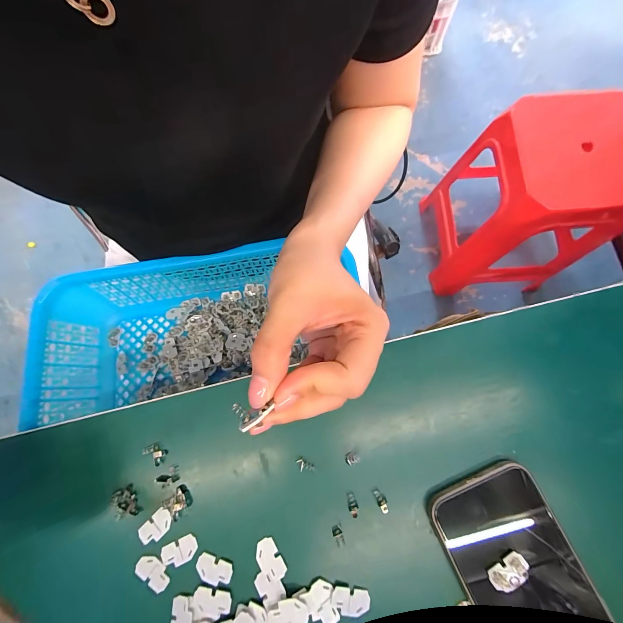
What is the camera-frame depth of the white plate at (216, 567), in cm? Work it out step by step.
Edge pixels: (196, 563), (231, 578)
Real size across the view ≈ 2.7 cm
Size in the image = √((231 - 196)² + (578 - 563)²) = 38 px
Focal length ≈ 300 px
Depth = focal length × real size / size in the image = 300 × 2.7 / 38 = 21.3 cm
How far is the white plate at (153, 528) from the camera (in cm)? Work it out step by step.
Edge pixels: (140, 542), (170, 512)
Real size across the view ≈ 3.1 cm
Size in the image = √((170 - 140)² + (542 - 512)²) = 42 px
Depth = focal length × real size / size in the image = 300 × 3.1 / 42 = 22.1 cm
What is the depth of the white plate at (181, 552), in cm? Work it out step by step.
Edge pixels: (161, 561), (197, 543)
Real size across the view ≈ 2.9 cm
Size in the image = √((197 - 161)² + (561 - 543)²) = 40 px
Depth = focal length × real size / size in the image = 300 × 2.9 / 40 = 21.8 cm
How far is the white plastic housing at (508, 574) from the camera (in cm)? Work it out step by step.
Edge pixels: (493, 586), (526, 559)
Real size across the view ≈ 2.8 cm
Size in the image = √((526 - 493)² + (586 - 559)²) = 43 px
Depth = focal length × real size / size in the image = 300 × 2.8 / 43 = 19.5 cm
